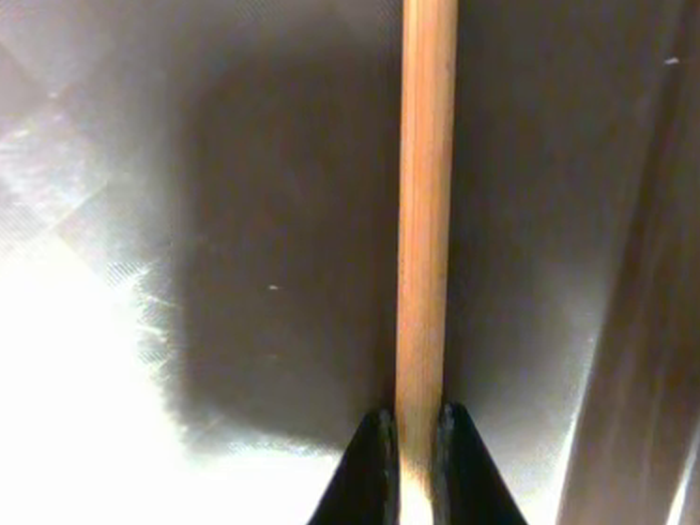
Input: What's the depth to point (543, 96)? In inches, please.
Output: Roughly 3.2in from the viewpoint.
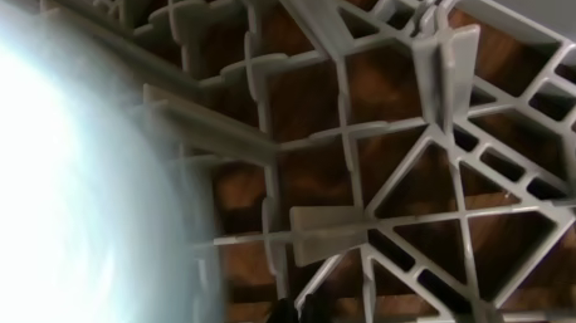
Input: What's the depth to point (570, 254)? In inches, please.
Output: Roughly 5.6in from the viewpoint.
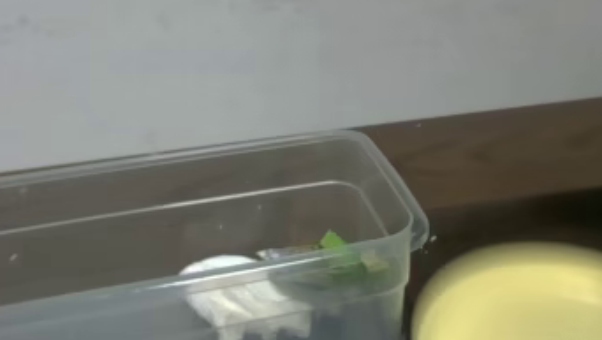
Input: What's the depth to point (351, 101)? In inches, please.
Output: Roughly 24.1in from the viewpoint.
